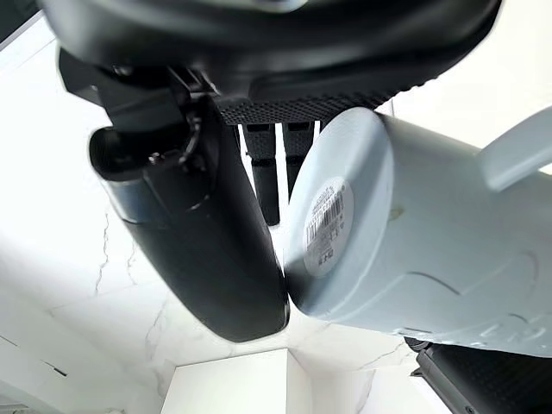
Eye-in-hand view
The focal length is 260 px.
In camera coordinates, pixel (213, 250) has a depth of 6.3 cm.
In the real scene, pixel (357, 309) and pixel (354, 319) are separated by 0.6 cm, point to point.
The actual distance between pixel (404, 297) and pixel (511, 185) is close to 4.2 cm.
The estimated distance from pixel (454, 236) to pixel (410, 248) is 1.2 cm.
The range from the camera to pixel (357, 309) is 7.6 cm.
Relative to the camera, pixel (511, 185) sits at a depth of 7.1 cm.
The camera is separated from pixel (410, 248) by 6.8 cm.
